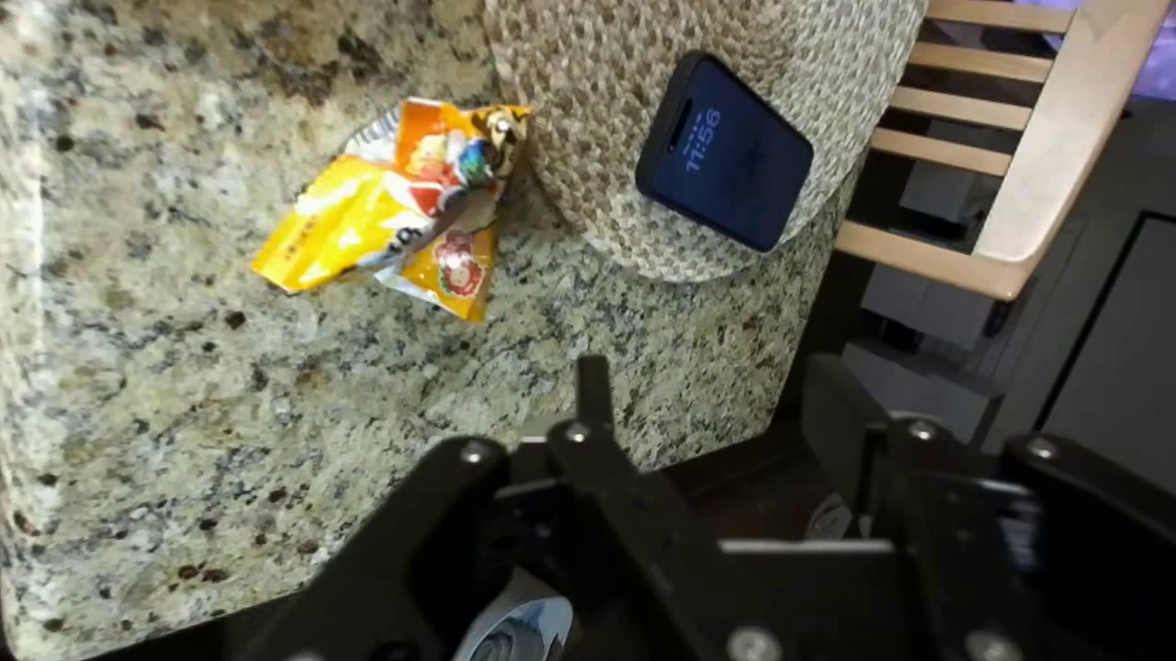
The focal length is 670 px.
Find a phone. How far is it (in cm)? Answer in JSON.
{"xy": [726, 156], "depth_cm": 35.6}
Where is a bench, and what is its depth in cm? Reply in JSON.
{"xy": [185, 396], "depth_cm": 22.7}
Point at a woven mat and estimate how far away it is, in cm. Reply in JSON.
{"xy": [588, 120], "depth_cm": 29.8}
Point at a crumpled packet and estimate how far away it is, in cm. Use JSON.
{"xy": [363, 220], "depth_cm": 20.1}
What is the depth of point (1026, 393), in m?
2.967
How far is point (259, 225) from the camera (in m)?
0.223
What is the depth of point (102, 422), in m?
0.213
